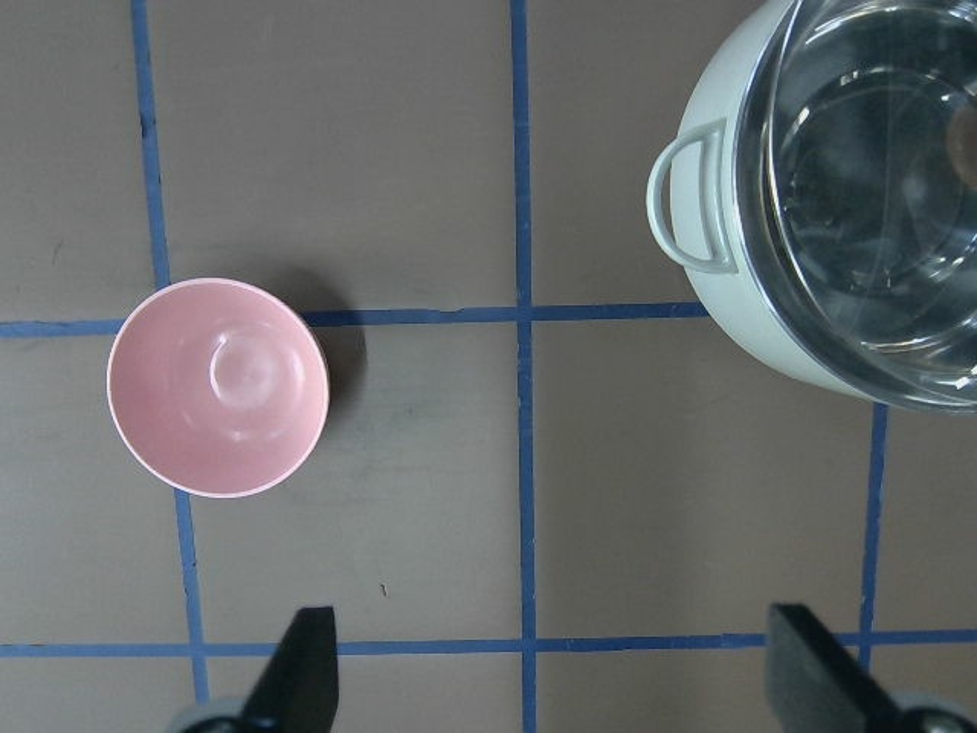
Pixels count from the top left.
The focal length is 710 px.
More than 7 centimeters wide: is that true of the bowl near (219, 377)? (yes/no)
yes
